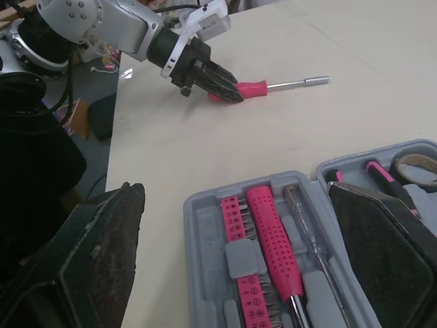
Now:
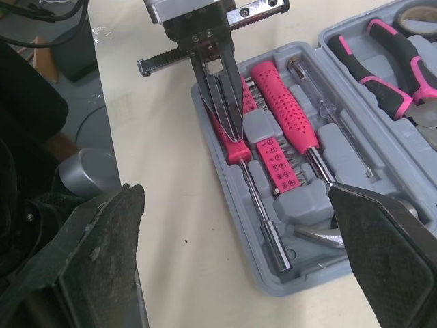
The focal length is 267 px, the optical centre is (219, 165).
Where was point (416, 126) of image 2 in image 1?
hidden
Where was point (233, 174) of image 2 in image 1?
[206, 312]
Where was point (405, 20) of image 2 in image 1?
[403, 165]
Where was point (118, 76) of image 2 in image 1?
[125, 168]
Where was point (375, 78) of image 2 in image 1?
hidden
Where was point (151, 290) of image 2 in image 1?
out of view
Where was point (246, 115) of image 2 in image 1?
[233, 243]
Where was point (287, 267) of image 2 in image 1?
out of view
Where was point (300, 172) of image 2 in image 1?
[279, 325]
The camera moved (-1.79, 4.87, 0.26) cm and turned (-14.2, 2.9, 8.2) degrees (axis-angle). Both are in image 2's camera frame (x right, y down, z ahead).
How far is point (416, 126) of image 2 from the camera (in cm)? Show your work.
In image 1: hidden, so can't triangulate
Depth by eye ≈ 18.3 cm
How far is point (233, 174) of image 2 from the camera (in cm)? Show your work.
In image 1: (206, 312)
Lens distortion: small
Corrected for the turn = (206, 312) rotated by (14.2, -2.9, -8.2) degrees = (209, 236)
Shift in y = 236 - 174 = 62 px
Pixels from centre = 236 - 165 = 71 px
Depth = (focal length × move down - pixels from centre × move ahead) / shift = (267 × 4.87 - 71 × 0.26) / 62 = (1300.29 - 18.46) / 62 = 1281.83 / 62 = 20.7 cm
